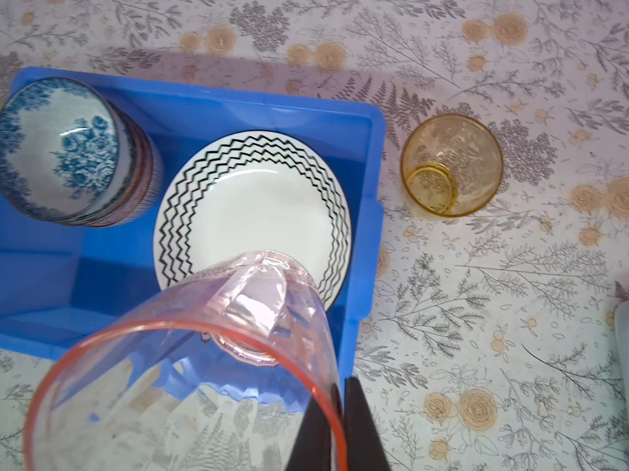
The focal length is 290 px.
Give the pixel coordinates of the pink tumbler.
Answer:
(199, 372)

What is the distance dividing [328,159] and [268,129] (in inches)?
2.84

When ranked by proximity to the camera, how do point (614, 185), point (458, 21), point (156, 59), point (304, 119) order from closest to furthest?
1. point (304, 119)
2. point (614, 185)
3. point (458, 21)
4. point (156, 59)

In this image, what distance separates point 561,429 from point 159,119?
517 millimetres

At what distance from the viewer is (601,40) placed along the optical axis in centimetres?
30.1

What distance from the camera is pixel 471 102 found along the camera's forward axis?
320 mm

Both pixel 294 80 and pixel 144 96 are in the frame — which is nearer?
pixel 144 96

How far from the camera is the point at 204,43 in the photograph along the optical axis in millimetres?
388

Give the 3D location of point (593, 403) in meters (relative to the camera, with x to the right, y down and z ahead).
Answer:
(0.284, 0.160, 0.270)

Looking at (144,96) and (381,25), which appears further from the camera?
(381,25)

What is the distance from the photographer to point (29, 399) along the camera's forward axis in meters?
0.38

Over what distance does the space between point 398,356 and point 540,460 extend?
166mm

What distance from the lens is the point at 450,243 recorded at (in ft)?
1.02

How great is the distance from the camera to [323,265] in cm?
29.6

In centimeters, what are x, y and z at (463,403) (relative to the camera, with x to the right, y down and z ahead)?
(15.8, 16.6, 29.2)

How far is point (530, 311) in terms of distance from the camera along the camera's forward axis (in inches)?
11.35

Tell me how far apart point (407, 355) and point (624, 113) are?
13.80 inches

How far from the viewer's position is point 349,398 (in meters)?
0.08
